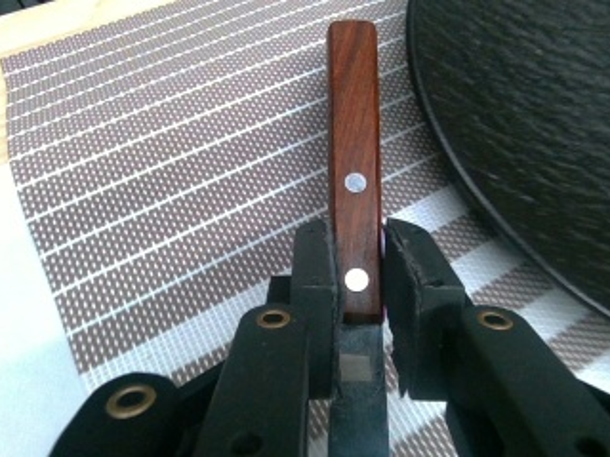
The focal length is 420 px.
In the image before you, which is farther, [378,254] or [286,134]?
[286,134]

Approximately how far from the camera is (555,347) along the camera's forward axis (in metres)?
0.118

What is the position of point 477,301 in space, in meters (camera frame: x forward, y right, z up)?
(0.123, 0.052, -0.022)

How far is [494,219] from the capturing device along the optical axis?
0.107 metres

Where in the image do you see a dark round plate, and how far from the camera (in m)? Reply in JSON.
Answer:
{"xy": [586, 143], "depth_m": 0.134}

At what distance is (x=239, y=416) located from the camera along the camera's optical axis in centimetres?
5.1

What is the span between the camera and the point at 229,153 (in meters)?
0.140

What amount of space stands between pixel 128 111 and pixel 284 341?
0.118 m

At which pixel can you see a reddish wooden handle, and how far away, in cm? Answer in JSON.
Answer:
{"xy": [355, 115], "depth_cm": 10.0}

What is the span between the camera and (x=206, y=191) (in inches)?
5.31

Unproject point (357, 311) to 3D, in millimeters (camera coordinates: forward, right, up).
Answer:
(86, 11, -17)

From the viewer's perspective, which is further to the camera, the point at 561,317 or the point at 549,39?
the point at 549,39

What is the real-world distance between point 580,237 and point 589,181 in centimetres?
2.5

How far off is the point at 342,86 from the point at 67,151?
0.096 meters

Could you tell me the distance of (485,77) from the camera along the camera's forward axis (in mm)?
136

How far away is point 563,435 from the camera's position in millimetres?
46

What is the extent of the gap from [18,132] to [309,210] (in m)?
0.107

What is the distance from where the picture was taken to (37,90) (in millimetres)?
163

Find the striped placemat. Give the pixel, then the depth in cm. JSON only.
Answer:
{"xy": [155, 172], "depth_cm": 13.7}

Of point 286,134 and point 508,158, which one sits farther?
point 286,134
